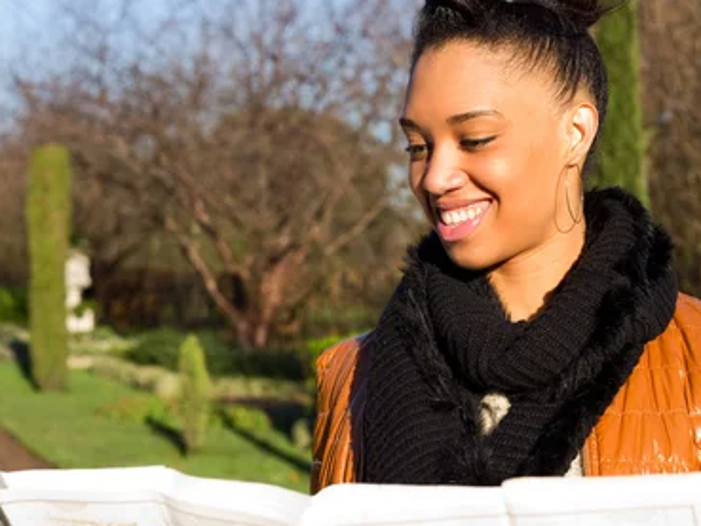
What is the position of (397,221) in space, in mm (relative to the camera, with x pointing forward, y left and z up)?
(17587, -658, 581)

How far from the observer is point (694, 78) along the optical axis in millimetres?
13183

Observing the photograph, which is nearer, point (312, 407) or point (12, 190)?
point (312, 407)

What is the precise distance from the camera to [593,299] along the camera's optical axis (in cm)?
157

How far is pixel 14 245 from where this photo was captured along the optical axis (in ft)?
91.6

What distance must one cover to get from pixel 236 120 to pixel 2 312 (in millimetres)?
12776

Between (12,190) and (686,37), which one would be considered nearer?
(686,37)

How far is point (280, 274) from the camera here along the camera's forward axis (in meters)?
18.4

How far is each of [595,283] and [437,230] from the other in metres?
0.21

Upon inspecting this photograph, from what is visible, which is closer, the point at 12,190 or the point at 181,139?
the point at 181,139

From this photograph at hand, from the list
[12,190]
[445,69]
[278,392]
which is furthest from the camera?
[12,190]

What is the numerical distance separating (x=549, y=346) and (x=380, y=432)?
0.24 meters

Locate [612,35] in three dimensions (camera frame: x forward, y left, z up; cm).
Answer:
(863, -178, 155)

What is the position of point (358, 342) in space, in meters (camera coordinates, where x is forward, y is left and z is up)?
(1.87, -0.01, -0.12)

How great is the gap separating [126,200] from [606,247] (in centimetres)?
1808

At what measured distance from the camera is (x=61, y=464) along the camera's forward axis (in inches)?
374

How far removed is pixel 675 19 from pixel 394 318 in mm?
12998

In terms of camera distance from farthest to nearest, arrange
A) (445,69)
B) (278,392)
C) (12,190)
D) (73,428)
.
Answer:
(12,190) > (278,392) > (73,428) > (445,69)

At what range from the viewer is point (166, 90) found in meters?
17.1

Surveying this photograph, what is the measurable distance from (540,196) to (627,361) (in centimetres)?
23

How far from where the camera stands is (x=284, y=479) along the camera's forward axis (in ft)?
30.1

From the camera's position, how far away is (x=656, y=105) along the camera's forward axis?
13.9 meters

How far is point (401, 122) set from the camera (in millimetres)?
1551
